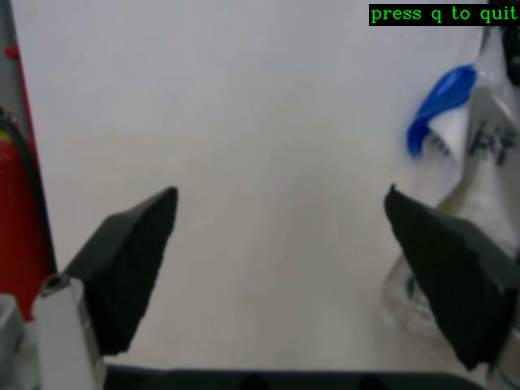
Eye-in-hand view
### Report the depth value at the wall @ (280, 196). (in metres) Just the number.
0.473

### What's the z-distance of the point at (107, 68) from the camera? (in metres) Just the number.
0.458

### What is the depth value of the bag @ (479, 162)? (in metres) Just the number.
0.382

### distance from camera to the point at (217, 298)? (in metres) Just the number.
0.523

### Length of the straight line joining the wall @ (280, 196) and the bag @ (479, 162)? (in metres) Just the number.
0.298

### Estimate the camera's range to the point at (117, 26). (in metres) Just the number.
0.444

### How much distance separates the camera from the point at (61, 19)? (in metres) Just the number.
0.451

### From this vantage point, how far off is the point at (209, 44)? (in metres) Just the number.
0.437

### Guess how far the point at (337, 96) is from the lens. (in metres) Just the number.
0.434

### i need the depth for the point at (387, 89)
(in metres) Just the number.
0.425

